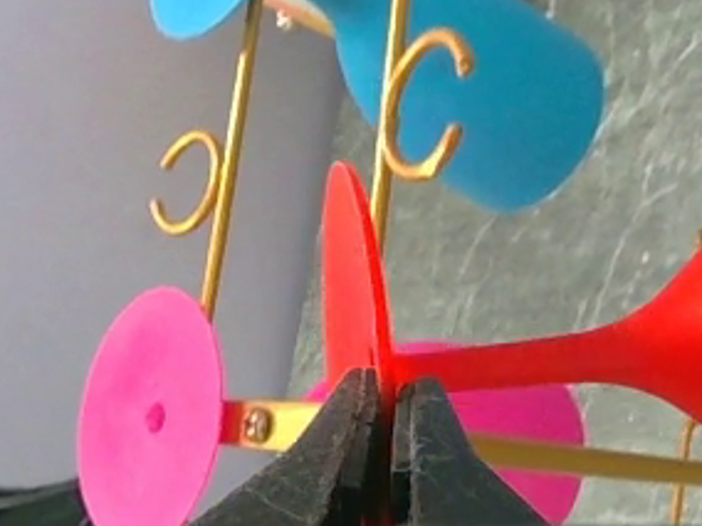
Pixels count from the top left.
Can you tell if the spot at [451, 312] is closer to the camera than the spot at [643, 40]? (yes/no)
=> no
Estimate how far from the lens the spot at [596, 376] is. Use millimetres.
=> 175 mm
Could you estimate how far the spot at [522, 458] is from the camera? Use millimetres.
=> 300 mm
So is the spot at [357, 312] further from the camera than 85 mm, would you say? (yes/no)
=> yes
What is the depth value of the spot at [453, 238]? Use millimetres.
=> 744 mm
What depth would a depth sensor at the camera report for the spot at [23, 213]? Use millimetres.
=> 820 mm
